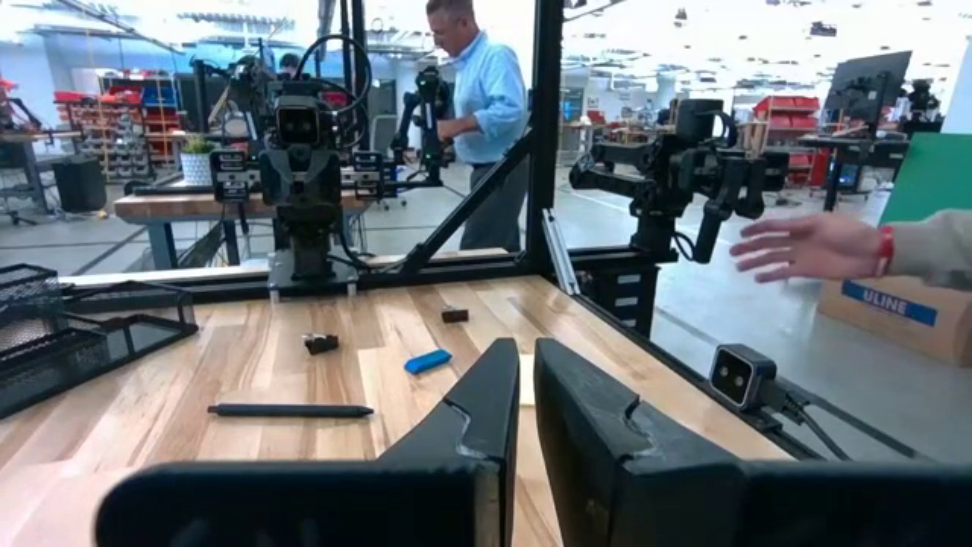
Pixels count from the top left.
Reading the picture like a line of English text, which of the blue clip seen at [433, 359] or the black pen seen at [234, 411] would you reach first?
A: the blue clip
B: the black pen
-> B: the black pen
Would moving the black pen seen at [234, 411] leftward in the camera view bring it horizontally closer to the blue clip seen at [433, 359]?
A: no
B: yes
-> A: no
